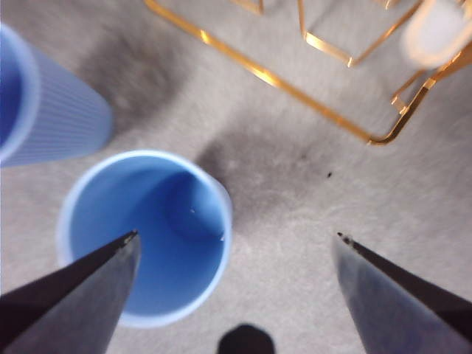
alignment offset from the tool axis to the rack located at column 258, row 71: 1 cm right, 5 cm up
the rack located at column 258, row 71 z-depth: 26 cm
